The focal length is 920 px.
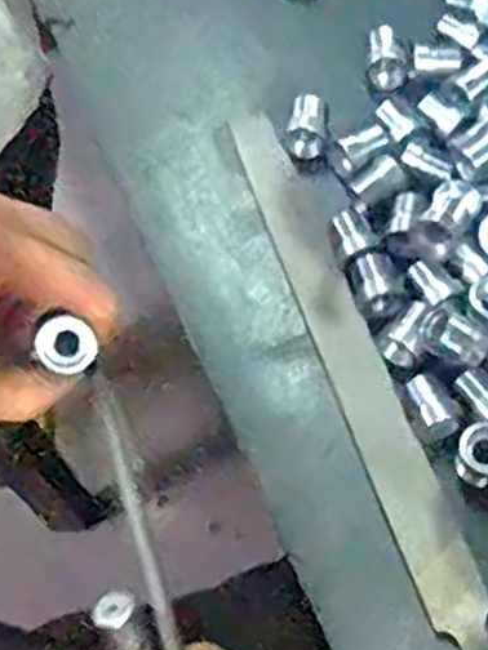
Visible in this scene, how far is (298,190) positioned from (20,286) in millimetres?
157

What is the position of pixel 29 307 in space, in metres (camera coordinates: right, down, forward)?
(-0.070, -0.005, 0.313)

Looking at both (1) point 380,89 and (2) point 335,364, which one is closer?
(2) point 335,364

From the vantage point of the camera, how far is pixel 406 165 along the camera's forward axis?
40.7 cm

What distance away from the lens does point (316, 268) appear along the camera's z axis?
15.68 inches

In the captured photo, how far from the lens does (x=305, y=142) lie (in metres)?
0.43

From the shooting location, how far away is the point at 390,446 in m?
0.36

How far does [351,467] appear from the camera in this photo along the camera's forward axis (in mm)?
362

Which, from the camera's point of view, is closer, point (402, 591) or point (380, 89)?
point (402, 591)

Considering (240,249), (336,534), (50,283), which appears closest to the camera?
(50,283)

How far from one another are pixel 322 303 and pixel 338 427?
0.180 feet

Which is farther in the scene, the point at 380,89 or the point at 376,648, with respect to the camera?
the point at 380,89

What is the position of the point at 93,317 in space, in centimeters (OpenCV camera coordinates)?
(-5.2, -0.2, 33.1)

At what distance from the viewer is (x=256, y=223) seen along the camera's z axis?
0.42 meters

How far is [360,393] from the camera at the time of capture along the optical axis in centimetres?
37.3

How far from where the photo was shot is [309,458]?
368 millimetres

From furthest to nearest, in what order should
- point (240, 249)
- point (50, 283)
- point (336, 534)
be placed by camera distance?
point (240, 249), point (336, 534), point (50, 283)

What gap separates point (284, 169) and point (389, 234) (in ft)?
0.21

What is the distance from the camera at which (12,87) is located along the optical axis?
0.55m

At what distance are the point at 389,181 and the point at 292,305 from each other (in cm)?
7.0

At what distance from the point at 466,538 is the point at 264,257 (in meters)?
0.15

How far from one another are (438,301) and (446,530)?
0.307 feet

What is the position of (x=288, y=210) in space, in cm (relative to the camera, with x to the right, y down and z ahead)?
(2.0, -5.0, 41.6)
